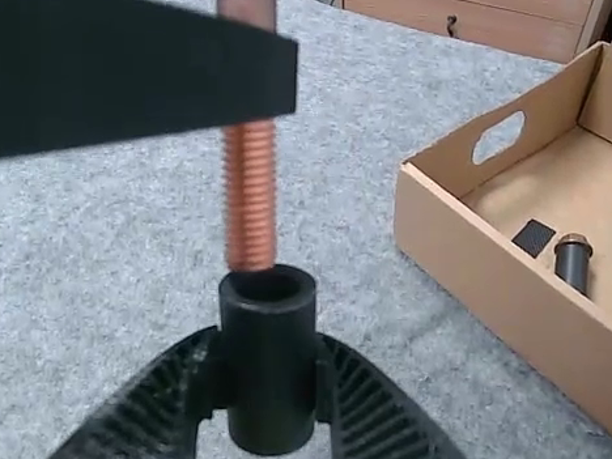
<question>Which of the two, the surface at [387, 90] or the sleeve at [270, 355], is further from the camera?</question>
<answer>surface at [387, 90]</answer>
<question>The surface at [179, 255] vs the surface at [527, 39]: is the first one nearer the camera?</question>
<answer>Yes.</answer>
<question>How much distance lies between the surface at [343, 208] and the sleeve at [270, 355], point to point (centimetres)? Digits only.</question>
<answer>27.6</answer>
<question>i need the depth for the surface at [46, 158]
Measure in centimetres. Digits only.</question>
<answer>46.8</answer>
